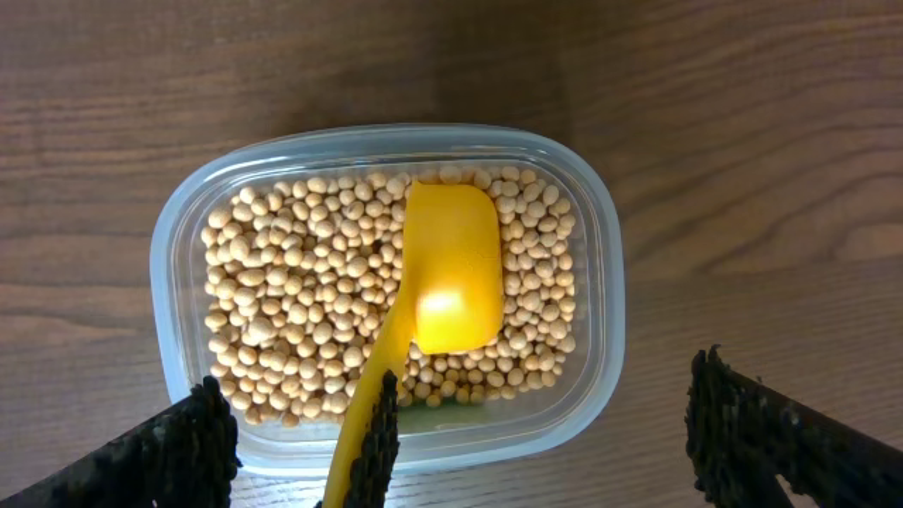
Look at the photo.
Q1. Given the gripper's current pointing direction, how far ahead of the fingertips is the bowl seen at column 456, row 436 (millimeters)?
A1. about 51 mm

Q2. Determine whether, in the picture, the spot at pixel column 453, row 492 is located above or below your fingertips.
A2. below

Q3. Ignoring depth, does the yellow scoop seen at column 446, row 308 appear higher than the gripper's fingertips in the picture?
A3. yes

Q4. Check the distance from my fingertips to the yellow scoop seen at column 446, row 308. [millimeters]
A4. about 58 mm

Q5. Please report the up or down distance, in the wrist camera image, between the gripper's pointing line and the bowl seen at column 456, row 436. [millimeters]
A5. 59 mm down

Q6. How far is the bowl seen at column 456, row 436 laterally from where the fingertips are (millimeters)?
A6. 3 mm right

